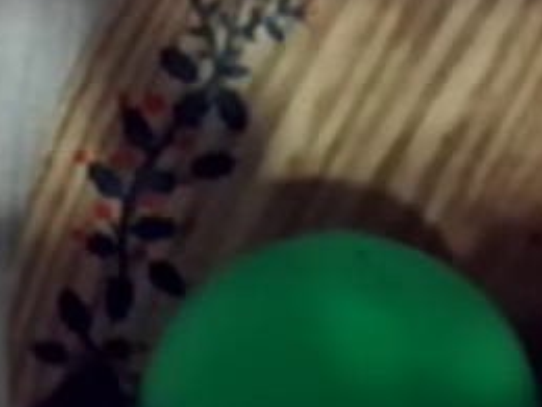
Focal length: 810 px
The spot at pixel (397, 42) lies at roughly 135 millimeters from the camera.
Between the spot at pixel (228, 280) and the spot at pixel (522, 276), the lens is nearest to the spot at pixel (228, 280).
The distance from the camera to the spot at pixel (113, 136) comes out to 141 millimeters.
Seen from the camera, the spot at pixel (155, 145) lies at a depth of 140 millimeters.
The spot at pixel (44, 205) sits 144 millimeters from the camera.
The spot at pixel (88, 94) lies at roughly 139 millimeters from the camera.
